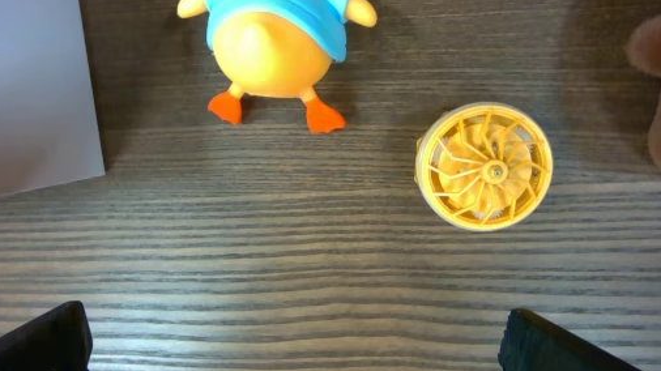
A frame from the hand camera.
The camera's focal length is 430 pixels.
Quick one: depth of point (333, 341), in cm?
21.0 cm
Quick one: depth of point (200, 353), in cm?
21.6 cm
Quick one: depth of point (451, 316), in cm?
20.3 cm
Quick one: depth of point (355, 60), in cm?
18.9 cm
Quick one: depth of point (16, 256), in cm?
21.6 cm
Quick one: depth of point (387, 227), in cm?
19.9 cm
